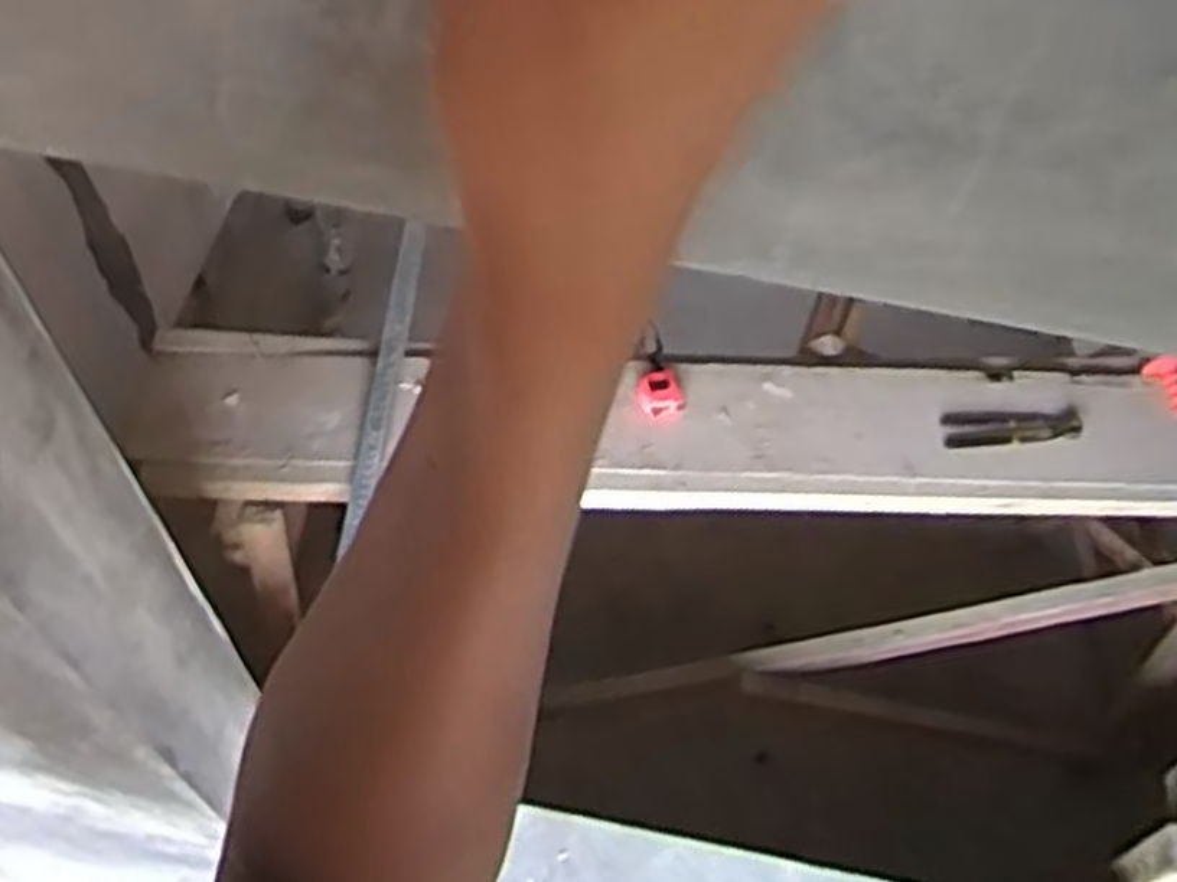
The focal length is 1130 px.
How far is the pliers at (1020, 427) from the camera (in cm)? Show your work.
Edges: (943, 430), (1082, 423)
Physical size parallel to the image plane ≈ 22.5 cm
Size in pixels = sqrt((1082 - 943)^2 + (430 - 423)^2) = 139 px
Depth = focal length * physical size / size in pixels = 1130 * 22.5 / 139 = 182.9 cm
